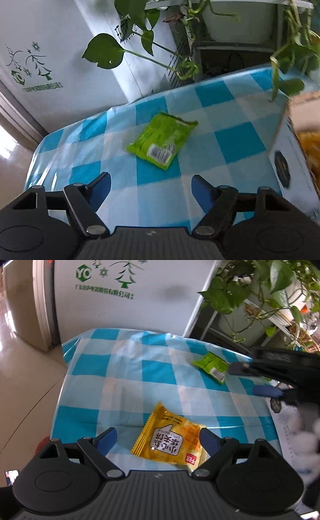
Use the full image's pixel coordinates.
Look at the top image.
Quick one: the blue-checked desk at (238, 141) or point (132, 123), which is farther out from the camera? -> point (132, 123)
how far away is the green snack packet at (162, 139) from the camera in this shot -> approximately 250 millimetres
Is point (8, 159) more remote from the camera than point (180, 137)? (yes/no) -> yes
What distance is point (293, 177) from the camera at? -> approximately 135 millimetres
